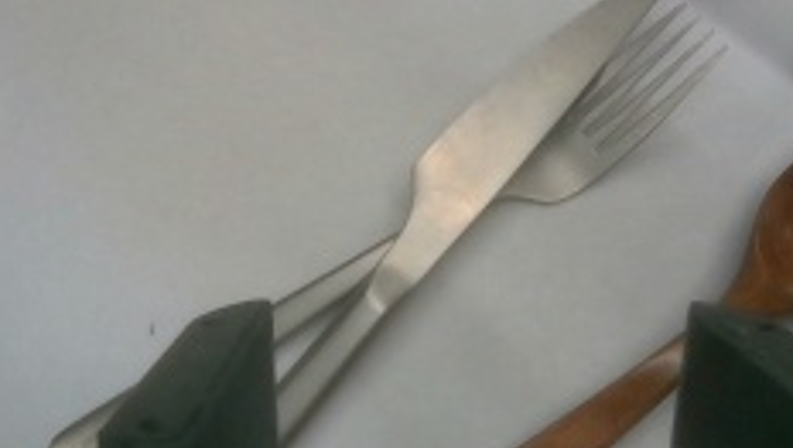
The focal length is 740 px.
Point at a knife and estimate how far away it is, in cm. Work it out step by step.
Location: (483, 148)
Edges: (418, 165), (476, 214)
Size in pixels = √((476 − 418)² + (214 − 165)²) = 76 px
True size ≈ 1.9 cm
Depth = focal length × true size / size in pixels = 740 × 1.9 / 76 = 18.5 cm
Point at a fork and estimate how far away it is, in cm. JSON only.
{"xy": [613, 117], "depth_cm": 20.4}
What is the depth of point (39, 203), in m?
0.195
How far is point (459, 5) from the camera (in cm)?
21.9
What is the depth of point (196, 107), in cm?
20.6
